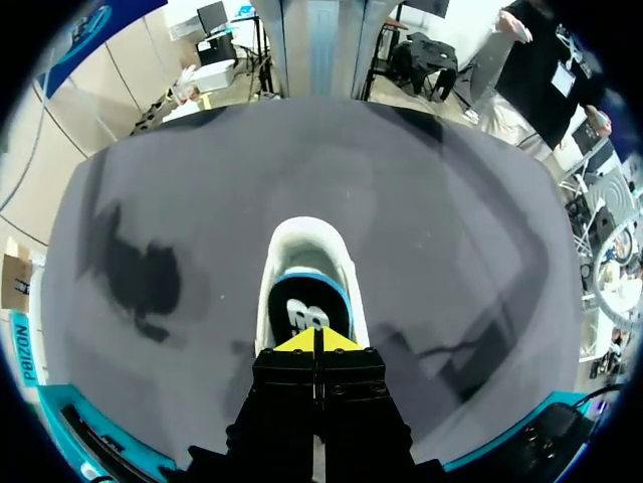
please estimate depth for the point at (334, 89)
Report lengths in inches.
about 22.2 in

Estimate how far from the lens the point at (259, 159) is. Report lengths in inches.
about 11.2 in

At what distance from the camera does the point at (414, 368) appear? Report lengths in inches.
about 7.9 in

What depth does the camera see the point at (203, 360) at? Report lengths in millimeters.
about 196 mm

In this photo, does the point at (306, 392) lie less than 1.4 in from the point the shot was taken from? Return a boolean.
false

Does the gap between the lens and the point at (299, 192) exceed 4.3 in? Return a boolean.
true

